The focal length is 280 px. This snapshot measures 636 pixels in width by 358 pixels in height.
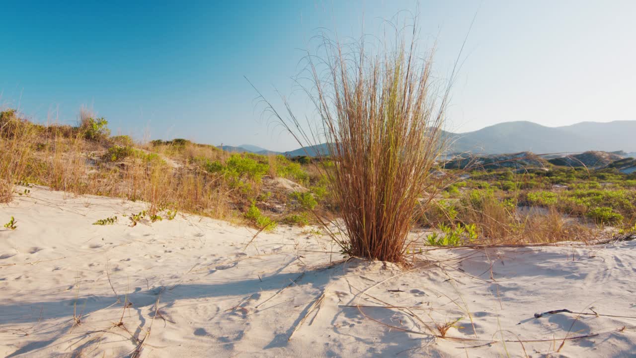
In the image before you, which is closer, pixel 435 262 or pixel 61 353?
pixel 61 353

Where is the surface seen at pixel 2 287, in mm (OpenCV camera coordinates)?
(-2110, 722, 1846)

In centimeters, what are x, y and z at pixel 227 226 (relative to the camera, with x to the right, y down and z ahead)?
(-139, 73, 422)

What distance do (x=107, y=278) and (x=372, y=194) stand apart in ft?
6.83

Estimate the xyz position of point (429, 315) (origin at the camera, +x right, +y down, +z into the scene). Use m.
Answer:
(0.56, 0.69, 1.39)

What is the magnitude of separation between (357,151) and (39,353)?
6.09 feet

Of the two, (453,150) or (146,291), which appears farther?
(453,150)

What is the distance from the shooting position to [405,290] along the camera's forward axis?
1719mm

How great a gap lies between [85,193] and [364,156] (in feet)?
15.0

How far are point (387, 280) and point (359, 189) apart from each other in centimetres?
64

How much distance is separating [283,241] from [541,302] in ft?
9.11

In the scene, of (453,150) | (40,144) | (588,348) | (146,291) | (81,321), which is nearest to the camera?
(588,348)

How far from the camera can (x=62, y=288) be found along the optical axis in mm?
1880

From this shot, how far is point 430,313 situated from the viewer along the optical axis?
56.2 inches

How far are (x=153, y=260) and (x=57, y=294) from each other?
29.9 inches

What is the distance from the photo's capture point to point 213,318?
149cm

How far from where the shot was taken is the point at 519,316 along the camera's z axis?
1.35 metres

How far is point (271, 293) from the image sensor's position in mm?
1761

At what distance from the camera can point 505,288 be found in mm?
1710

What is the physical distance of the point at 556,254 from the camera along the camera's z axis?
2.11m

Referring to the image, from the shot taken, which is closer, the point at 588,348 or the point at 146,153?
the point at 588,348

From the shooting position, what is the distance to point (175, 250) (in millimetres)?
2852

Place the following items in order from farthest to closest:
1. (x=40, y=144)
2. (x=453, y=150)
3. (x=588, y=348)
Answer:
(x=40, y=144) > (x=453, y=150) > (x=588, y=348)
